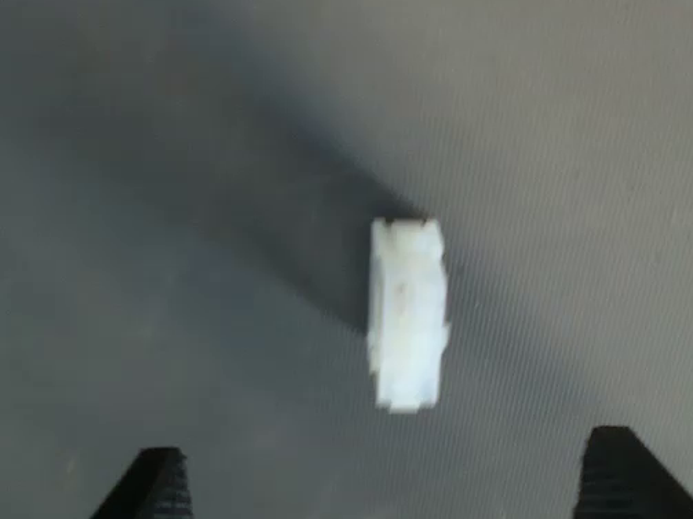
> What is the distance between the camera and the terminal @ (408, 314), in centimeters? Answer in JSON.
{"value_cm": 14.7}
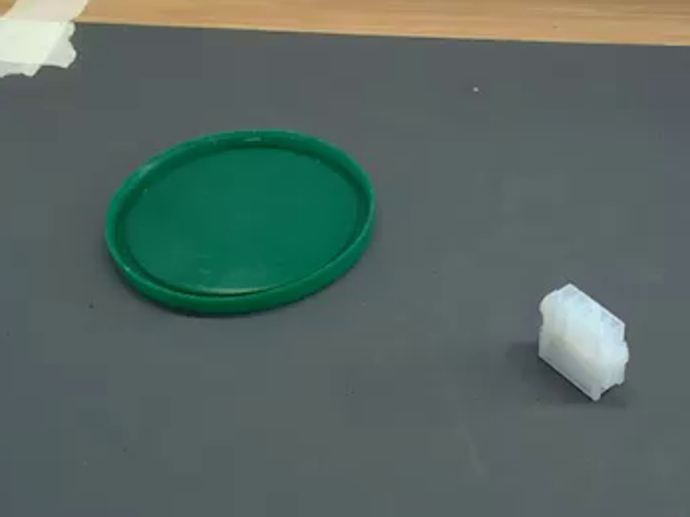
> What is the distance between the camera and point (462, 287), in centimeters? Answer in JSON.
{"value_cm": 38.3}
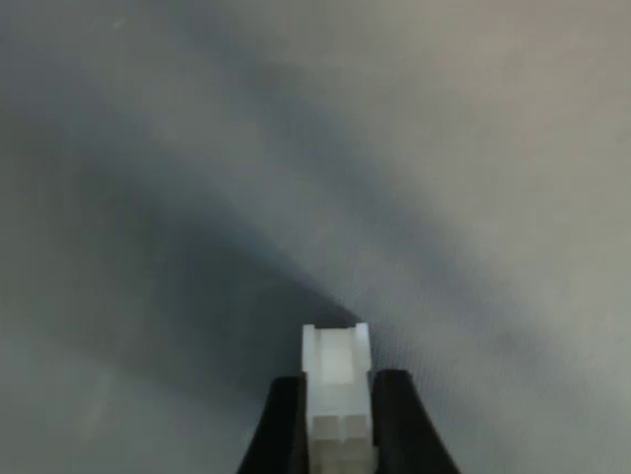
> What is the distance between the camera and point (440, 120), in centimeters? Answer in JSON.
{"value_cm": 11.2}
